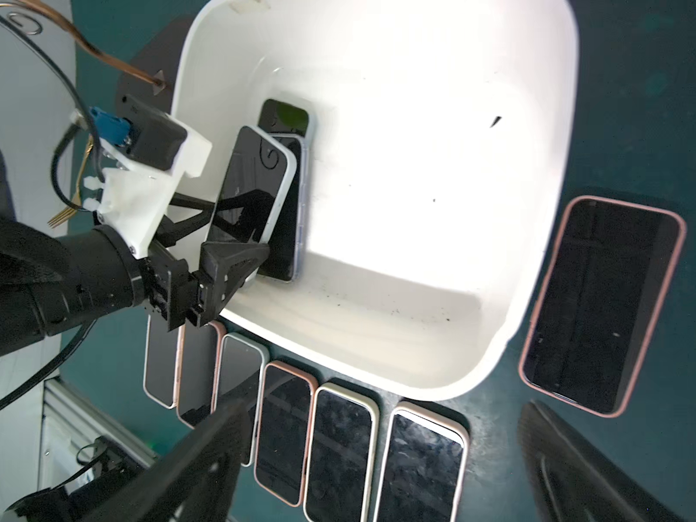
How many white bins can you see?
There is one white bin.
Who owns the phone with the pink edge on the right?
Can't tell from the photo.
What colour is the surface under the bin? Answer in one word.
Green
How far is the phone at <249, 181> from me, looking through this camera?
Roughly 31.7 cm.
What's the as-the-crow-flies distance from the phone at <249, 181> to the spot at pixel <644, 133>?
It's about 34.5 cm.
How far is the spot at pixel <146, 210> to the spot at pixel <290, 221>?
Best guess: 13.5 cm.
